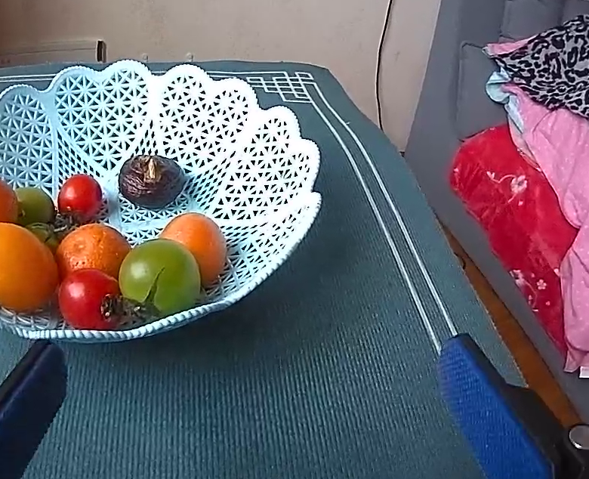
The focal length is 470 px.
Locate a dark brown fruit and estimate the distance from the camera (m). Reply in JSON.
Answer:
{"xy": [149, 179], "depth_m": 0.255}

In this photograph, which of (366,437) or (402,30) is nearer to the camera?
(366,437)

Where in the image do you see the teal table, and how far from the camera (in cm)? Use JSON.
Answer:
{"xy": [227, 451], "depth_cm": 17.6}

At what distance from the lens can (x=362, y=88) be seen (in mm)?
1599

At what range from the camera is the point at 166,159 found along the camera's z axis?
10.67 inches

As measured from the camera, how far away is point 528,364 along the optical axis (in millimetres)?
1181

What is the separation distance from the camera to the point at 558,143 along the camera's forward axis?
1.127 m

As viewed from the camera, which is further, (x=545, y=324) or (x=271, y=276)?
(x=545, y=324)

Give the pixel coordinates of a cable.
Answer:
[379,42]

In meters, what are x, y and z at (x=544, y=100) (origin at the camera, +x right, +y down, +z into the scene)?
(0.750, -0.394, 1.188)

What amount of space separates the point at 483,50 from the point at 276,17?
2.276ft

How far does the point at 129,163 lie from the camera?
26.2cm

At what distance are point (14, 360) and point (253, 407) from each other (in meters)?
0.114

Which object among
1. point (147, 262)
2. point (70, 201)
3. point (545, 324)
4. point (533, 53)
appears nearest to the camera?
point (147, 262)

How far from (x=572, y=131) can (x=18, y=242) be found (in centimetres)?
128.8

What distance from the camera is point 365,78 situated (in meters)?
1.575

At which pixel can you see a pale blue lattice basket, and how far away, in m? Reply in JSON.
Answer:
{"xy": [227, 118], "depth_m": 0.294}

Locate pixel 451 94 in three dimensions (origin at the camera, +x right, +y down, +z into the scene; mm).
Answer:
(549, -490, 1486)

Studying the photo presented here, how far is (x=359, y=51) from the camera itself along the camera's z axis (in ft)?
4.929

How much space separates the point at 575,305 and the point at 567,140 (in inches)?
17.25

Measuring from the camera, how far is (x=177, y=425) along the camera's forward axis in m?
0.181

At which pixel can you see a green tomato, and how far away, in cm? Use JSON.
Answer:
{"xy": [159, 273], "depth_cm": 17.8}
